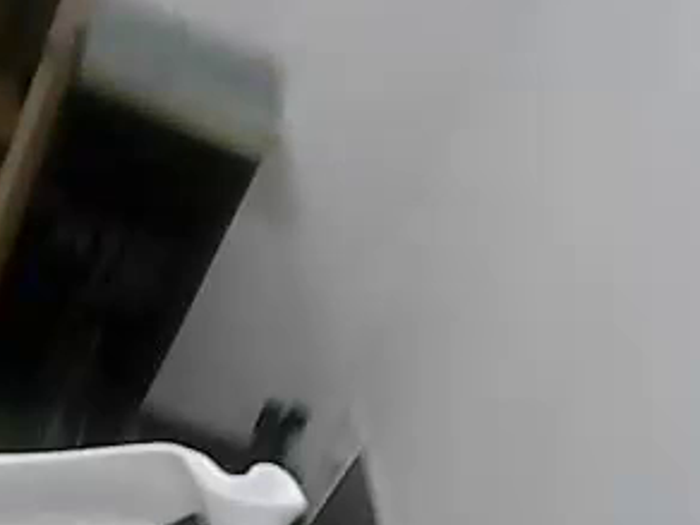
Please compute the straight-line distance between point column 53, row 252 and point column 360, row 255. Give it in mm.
537 mm

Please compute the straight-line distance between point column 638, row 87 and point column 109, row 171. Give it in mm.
705 mm

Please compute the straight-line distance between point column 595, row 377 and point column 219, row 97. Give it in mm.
669 mm

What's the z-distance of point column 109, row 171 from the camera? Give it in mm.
Around 1515 mm.

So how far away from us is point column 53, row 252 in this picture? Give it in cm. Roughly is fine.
Roughly 157 cm.

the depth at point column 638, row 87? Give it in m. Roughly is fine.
That's 1.32 m.

